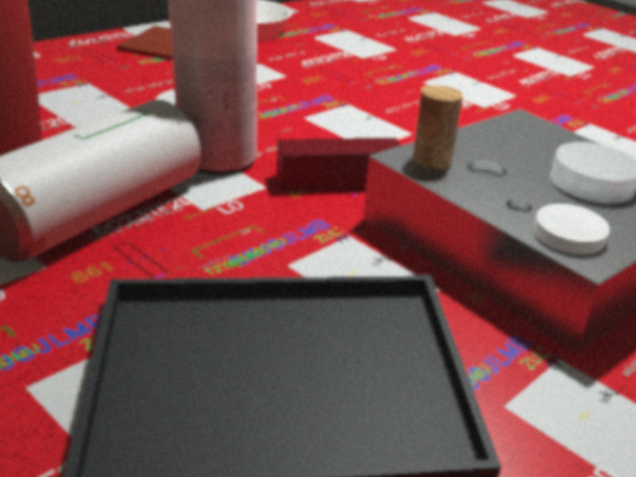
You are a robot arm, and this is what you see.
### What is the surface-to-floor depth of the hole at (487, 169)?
0.006 meters

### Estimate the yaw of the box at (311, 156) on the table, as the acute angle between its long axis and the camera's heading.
77°

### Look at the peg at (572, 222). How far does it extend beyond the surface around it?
0.008 meters

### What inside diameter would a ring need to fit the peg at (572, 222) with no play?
0.038 meters

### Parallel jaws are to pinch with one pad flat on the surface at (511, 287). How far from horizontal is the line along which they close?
0°

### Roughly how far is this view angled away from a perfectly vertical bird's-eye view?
58°

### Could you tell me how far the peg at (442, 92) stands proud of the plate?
0.043 meters

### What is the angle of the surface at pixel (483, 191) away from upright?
90°

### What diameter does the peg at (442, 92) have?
0.025 meters

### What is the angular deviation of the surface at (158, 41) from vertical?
90°

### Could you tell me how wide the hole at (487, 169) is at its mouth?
0.024 meters

